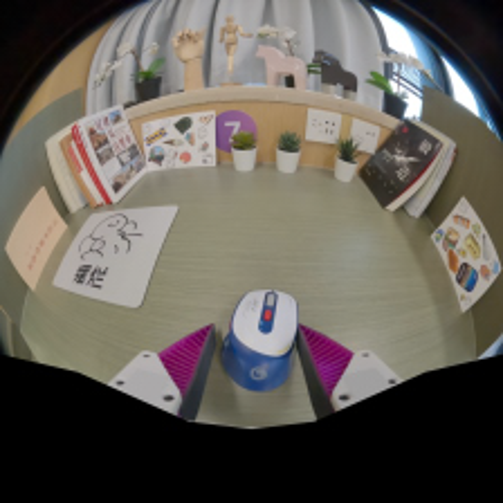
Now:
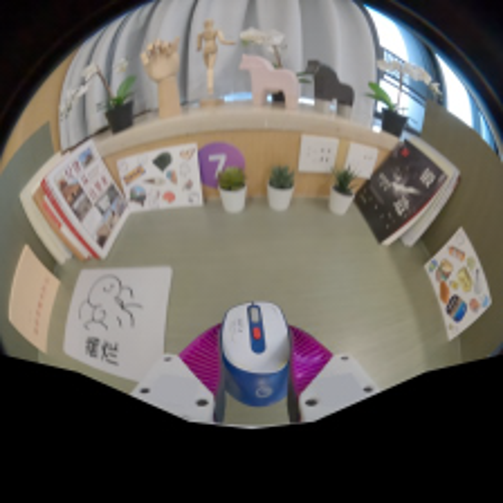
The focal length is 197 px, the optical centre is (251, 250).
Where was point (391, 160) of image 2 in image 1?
[393, 137]
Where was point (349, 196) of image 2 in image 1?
[353, 164]
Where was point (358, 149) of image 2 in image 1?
[360, 125]
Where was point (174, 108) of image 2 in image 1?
[197, 83]
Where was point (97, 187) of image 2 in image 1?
[121, 143]
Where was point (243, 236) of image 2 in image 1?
[250, 187]
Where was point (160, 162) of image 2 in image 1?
[181, 126]
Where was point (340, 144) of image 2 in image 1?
[343, 119]
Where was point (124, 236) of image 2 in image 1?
[138, 187]
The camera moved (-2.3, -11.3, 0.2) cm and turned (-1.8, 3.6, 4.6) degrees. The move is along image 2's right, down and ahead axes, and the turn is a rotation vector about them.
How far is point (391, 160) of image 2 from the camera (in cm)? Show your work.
Same point in image 1: (393, 137)
Lens distortion: too large to triangulate
Estimated depth ≈ 35.5 cm
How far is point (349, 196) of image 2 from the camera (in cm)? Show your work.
Same point in image 1: (353, 164)
Lens distortion: too large to triangulate
Estimated depth ≈ 40.5 cm
